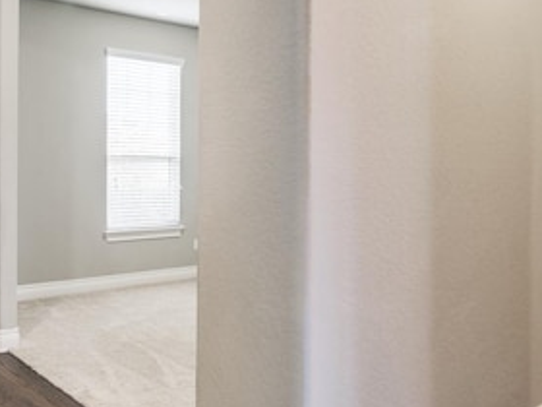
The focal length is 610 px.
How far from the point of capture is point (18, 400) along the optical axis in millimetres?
2771

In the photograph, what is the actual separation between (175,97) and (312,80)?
4.39 meters

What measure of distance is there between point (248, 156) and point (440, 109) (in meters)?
0.71

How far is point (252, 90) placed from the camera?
5.87ft

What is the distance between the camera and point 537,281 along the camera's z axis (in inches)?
104

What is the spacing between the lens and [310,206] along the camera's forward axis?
65.3 inches

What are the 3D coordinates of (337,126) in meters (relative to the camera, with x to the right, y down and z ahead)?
(0.18, -0.22, 1.72)

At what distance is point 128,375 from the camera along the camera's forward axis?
126 inches

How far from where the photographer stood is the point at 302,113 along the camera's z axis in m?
1.65

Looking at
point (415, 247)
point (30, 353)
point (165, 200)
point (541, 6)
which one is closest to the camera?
point (415, 247)

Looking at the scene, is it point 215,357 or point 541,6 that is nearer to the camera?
point 215,357

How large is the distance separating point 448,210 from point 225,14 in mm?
994

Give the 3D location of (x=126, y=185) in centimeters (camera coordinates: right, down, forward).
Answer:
(-136, -17, 555)

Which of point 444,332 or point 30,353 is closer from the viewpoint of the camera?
point 444,332

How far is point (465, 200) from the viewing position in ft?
7.32

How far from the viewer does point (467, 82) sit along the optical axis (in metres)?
2.23

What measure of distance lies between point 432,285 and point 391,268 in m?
0.24

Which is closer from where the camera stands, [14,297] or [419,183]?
[419,183]

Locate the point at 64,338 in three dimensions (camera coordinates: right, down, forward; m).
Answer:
(-1.34, 0.87, 3.82)

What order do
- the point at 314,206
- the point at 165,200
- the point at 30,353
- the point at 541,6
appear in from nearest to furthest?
the point at 314,206, the point at 541,6, the point at 30,353, the point at 165,200

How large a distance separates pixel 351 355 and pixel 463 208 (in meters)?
0.74

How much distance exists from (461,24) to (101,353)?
2.62 meters

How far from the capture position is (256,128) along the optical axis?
1.78m
